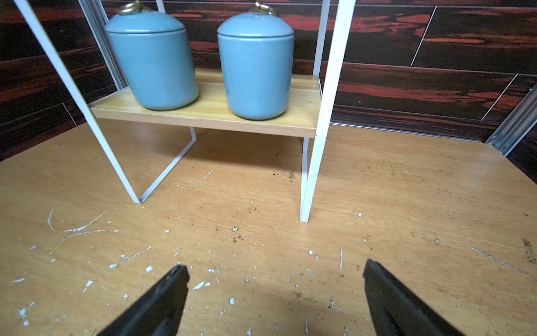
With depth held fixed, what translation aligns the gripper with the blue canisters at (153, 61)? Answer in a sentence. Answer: Move 0.125 m left and 0.092 m up to align with the blue canisters at (153, 61).
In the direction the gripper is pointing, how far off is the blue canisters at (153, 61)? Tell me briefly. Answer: 0.156 m more.
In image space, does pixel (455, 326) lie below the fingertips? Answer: Yes.
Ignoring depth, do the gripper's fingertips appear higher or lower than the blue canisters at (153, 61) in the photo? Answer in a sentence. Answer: The gripper's fingertips are lower in the photo.
